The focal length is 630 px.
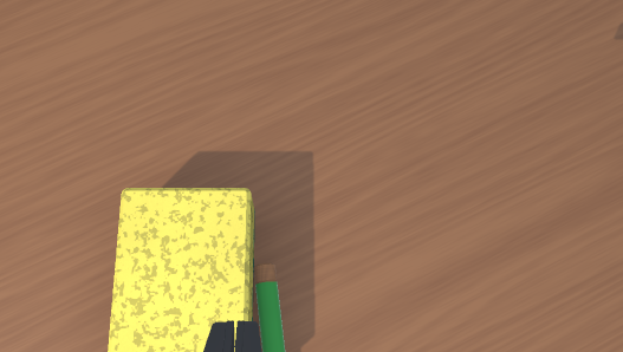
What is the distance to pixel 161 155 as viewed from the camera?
13.46 inches

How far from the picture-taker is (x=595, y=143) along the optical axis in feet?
1.151

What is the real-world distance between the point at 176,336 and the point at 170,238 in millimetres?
45

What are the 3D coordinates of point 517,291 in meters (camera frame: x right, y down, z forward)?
(0.104, 0.059, 0.325)

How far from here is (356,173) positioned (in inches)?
13.46

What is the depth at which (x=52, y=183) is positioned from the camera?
335mm

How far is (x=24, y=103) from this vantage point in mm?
349

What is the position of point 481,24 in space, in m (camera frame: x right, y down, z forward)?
(0.099, -0.088, 0.372)

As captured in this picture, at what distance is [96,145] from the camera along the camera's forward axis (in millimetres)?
343

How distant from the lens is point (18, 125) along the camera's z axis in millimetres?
345

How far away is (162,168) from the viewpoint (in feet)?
1.115

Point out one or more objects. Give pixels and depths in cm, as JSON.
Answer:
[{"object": "sponge", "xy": [176, 284], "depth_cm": 28.5}]
